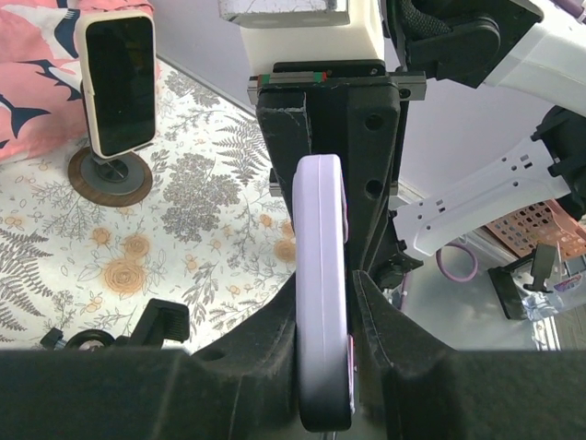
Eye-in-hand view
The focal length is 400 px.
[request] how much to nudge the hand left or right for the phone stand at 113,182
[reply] 10.9 inches to the left
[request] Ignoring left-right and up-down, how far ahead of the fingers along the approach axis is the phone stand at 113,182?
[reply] about 10.7 inches
